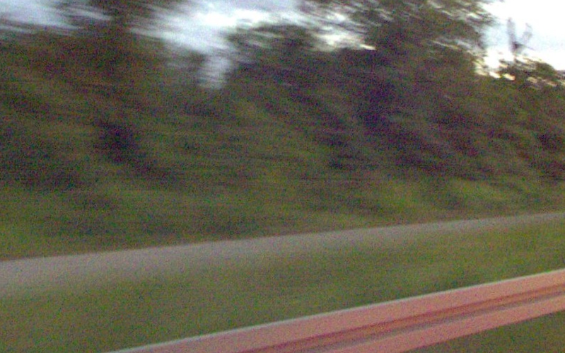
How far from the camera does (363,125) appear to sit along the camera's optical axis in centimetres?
2139

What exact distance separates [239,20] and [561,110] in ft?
49.3

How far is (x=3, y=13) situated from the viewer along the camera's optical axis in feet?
47.3

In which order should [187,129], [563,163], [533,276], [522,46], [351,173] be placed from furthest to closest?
[522,46], [563,163], [351,173], [187,129], [533,276]

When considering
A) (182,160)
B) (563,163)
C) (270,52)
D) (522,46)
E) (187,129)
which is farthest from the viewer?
(522,46)

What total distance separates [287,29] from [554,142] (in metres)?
13.2

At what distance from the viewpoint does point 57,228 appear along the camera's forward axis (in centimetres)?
1125

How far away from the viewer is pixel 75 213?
37.7 feet

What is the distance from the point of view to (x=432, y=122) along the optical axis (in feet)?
69.5

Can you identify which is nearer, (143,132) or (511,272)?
(511,272)

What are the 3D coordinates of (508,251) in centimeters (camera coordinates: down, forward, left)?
(92, 908, -288)

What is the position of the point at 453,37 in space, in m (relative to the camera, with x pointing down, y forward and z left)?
(-4.19, 22.08, -5.35)

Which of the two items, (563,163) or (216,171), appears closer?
(216,171)

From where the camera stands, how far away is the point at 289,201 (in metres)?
16.1

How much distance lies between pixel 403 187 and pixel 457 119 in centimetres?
564

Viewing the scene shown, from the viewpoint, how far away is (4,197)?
1138 cm

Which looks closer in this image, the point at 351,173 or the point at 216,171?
the point at 216,171

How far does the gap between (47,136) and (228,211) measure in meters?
3.51

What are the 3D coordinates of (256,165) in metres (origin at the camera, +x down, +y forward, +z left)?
(-0.26, 16.18, 0.60)

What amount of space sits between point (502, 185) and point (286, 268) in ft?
47.8

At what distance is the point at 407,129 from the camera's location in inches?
796

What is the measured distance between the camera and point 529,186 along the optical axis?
69.7 feet

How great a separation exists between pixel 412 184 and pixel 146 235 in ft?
29.5
